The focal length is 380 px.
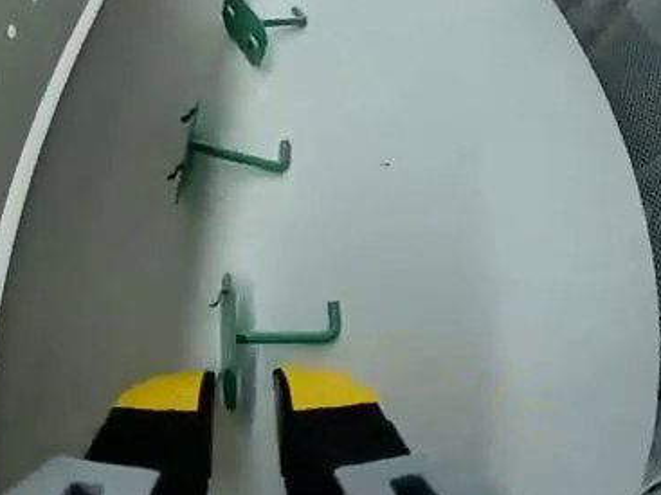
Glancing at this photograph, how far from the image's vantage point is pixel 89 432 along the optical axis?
10.9 centimetres

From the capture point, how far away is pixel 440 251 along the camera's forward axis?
0.15 metres

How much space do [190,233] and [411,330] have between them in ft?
0.30

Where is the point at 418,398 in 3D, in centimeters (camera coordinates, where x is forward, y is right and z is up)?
(13.7, 3.6, -5.8)

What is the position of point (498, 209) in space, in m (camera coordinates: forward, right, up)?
(0.166, 0.079, 0.015)

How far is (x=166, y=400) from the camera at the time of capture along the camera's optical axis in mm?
87

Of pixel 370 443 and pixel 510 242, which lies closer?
pixel 370 443

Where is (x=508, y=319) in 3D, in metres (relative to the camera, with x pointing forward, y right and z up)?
(0.152, 0.079, -0.033)

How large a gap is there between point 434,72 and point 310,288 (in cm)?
13.1

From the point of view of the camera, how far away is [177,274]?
13.2cm

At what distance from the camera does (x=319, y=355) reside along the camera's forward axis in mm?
135

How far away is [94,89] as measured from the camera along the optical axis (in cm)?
14.5

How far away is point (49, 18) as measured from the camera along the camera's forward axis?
117mm

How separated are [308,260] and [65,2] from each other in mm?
175

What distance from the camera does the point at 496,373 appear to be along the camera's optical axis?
0.476 ft

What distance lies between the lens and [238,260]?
0.14 metres

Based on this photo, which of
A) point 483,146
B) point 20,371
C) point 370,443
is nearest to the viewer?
point 370,443

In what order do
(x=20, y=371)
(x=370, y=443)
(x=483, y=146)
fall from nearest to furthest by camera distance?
(x=370, y=443), (x=20, y=371), (x=483, y=146)

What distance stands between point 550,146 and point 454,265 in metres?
0.10

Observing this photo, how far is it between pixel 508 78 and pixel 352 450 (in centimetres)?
21.1

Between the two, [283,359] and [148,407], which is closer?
[148,407]

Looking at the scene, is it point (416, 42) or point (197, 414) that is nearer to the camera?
point (197, 414)

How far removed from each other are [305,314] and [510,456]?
0.379 feet
